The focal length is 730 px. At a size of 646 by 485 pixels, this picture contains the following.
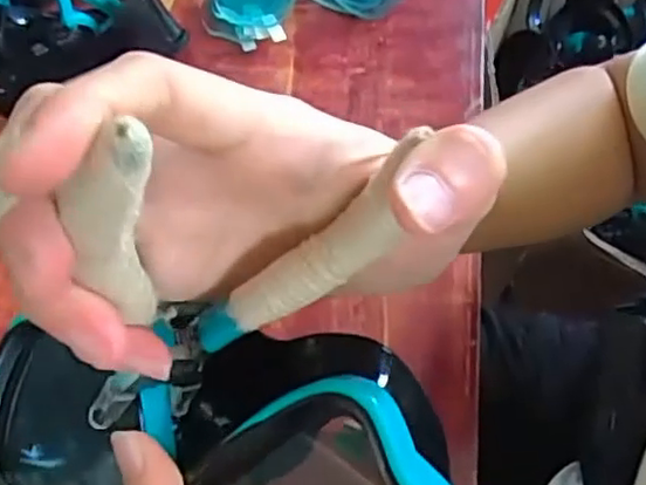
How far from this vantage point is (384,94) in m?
0.530

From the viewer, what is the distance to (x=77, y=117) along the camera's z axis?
0.133 m

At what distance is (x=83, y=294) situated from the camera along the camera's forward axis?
0.535ft

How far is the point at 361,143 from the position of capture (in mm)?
192

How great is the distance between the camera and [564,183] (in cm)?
34.3

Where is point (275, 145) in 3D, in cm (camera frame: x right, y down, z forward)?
(-1.1, -2.4, 17.5)

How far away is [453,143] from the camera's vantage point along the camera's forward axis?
16.2cm

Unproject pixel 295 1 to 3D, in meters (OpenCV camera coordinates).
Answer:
(-0.022, -0.203, 0.596)

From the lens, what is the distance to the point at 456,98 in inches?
20.49

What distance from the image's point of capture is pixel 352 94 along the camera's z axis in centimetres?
53.7

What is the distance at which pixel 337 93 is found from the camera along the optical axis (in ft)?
1.762

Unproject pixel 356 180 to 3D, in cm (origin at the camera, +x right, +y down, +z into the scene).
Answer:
(0.9, -1.7, 19.1)
